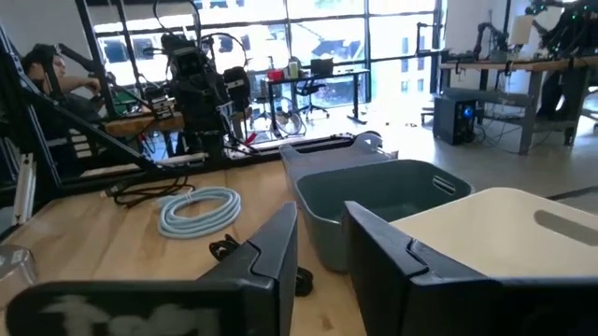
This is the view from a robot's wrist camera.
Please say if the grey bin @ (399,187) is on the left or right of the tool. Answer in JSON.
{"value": "right"}
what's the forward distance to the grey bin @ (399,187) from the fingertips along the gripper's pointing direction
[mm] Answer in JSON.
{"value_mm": 348}
